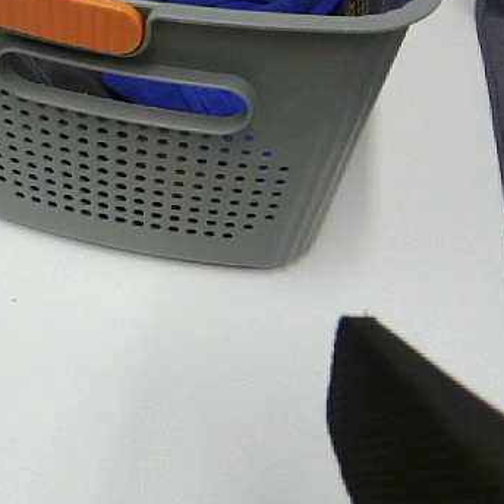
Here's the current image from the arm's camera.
[INFO] TCP lateral offset to the basket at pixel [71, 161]: 0.036 metres left
